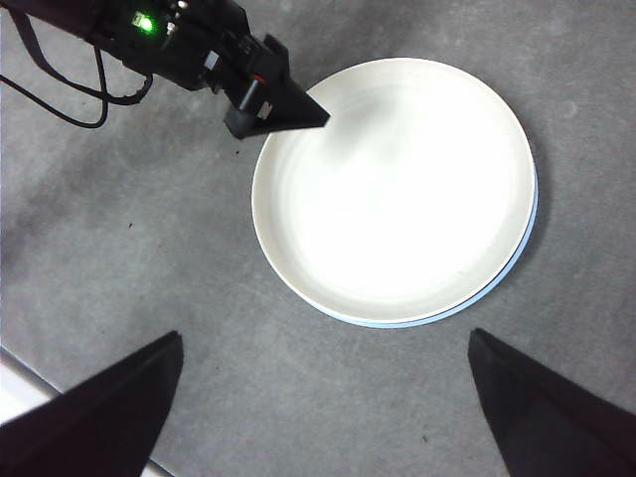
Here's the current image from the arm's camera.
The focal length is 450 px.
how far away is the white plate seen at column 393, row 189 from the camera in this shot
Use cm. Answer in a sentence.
Relative to the camera, the white plate seen at column 393, row 189 sits at a depth of 35.5 centimeters.
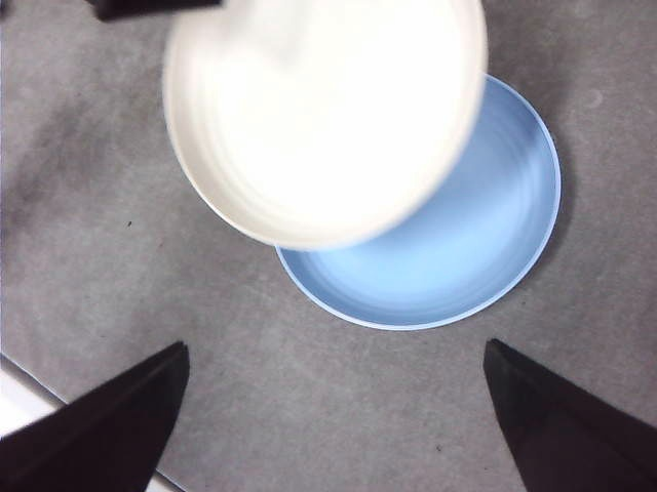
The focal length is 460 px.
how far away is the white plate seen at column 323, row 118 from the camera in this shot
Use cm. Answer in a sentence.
Relative to the camera, the white plate seen at column 323, row 118 sits at a depth of 27.6 centimeters.
